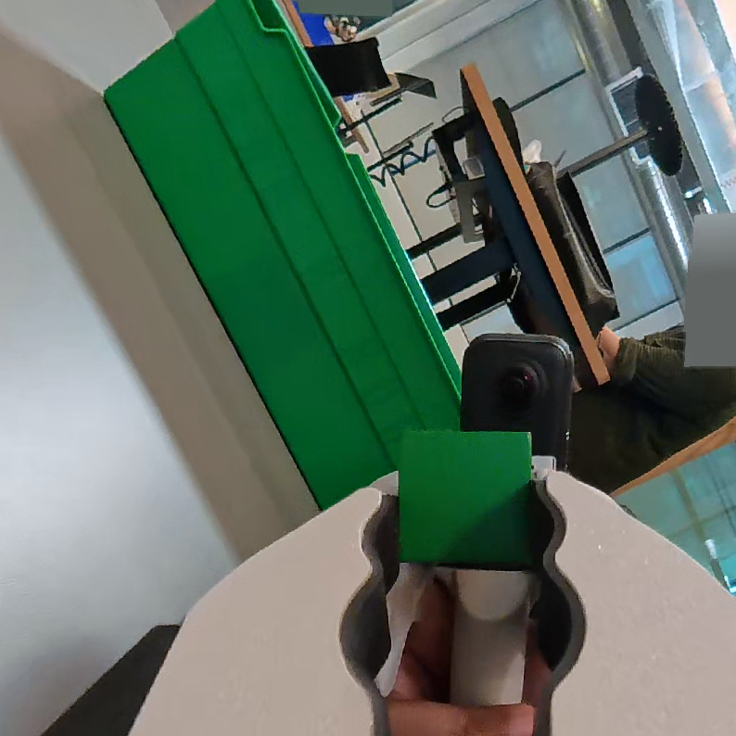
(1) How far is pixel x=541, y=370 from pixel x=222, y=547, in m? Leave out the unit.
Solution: 0.144
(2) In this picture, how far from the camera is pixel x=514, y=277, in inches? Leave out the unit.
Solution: 99.7
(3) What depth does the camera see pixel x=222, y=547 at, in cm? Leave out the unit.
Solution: 29.1
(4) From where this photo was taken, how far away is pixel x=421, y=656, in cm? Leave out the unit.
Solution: 24.6
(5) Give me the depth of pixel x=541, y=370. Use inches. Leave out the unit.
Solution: 11.8
